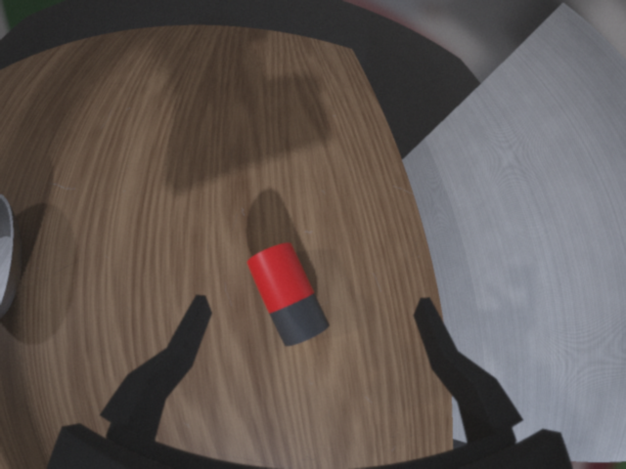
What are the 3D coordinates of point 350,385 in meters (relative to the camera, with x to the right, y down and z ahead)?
(0.029, 0.117, 0.164)

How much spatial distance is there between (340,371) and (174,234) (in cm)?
16.1

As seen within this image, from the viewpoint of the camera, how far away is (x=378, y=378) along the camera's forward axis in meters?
0.173

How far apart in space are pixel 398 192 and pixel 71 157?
1.104ft

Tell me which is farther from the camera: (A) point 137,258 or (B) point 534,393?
(B) point 534,393

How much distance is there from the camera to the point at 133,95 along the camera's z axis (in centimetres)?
18.5

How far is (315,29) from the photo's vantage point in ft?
6.172

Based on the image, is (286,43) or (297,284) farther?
(286,43)

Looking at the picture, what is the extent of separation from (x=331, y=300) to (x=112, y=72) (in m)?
0.363

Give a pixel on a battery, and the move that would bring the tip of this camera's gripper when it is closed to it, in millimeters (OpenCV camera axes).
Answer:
(288, 294), offset (-15, 5, 46)

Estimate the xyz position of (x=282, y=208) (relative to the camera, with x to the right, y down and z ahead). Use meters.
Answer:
(-0.025, -0.021, 0.198)

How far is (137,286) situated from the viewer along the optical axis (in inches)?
5.48

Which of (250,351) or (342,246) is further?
(342,246)

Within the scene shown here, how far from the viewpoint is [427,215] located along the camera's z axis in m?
0.665

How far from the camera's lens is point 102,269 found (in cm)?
13.2

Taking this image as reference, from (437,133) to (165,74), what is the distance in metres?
0.666

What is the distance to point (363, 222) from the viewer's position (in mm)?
220

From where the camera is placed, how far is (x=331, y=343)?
172mm
